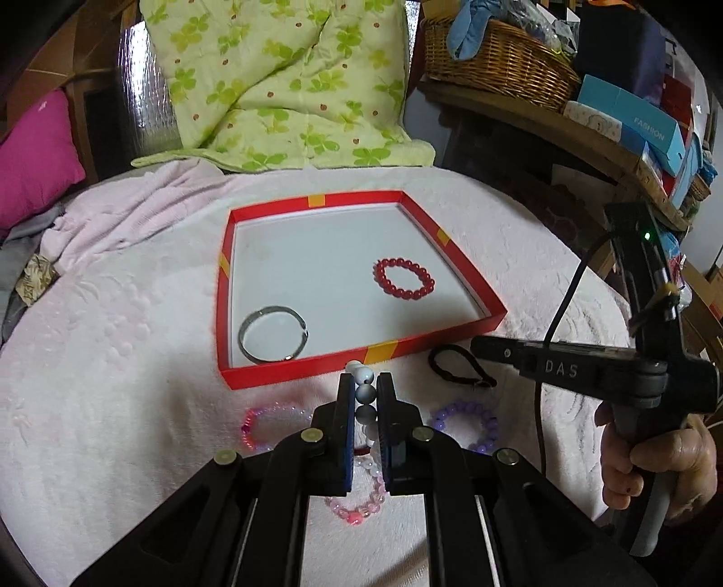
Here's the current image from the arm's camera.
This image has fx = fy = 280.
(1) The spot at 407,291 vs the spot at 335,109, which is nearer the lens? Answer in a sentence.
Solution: Of the spot at 335,109 and the spot at 407,291, the one nearer the lens is the spot at 407,291.
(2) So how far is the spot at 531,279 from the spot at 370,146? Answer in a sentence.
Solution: The direct distance between the spot at 531,279 and the spot at 370,146 works out to 55.1 cm.
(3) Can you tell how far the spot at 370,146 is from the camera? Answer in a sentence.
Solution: The spot at 370,146 lies at roughly 65.9 cm from the camera.
